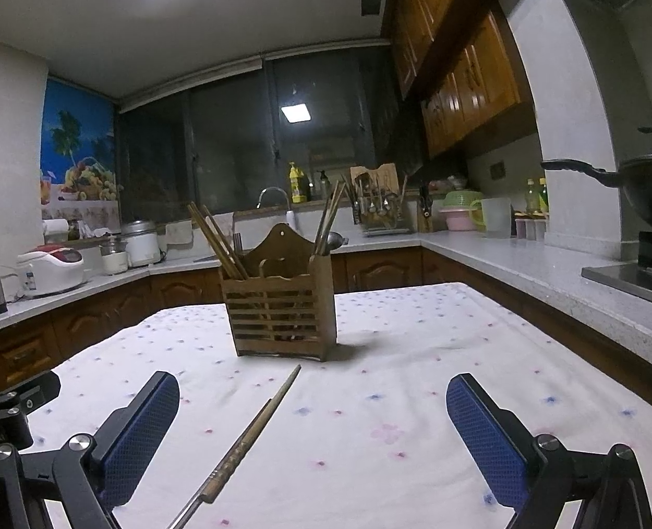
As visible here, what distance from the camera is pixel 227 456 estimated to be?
221 mm

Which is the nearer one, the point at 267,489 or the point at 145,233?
the point at 267,489

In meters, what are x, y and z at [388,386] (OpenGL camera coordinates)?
(0.067, -0.129, -0.321)

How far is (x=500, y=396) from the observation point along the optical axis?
25.8cm

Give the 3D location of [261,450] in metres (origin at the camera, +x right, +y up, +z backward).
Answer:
(-0.053, -0.155, -0.234)

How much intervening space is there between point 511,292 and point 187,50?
7.802 ft

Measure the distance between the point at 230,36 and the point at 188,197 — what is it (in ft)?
4.091

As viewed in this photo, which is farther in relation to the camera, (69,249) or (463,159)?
(463,159)

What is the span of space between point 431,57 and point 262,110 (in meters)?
1.308

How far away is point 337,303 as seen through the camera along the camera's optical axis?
27.56 inches

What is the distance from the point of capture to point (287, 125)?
2.133m

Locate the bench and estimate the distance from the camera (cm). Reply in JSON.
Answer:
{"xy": [408, 495], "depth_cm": 16.8}

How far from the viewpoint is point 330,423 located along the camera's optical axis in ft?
0.878

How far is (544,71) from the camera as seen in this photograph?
0.650 meters

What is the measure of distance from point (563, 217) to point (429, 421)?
0.826 meters

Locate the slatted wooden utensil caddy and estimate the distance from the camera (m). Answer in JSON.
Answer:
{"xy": [277, 311], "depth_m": 0.421}

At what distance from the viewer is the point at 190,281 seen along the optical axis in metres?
1.553

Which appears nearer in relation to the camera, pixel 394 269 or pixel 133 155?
pixel 394 269

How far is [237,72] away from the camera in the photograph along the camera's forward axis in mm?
2049
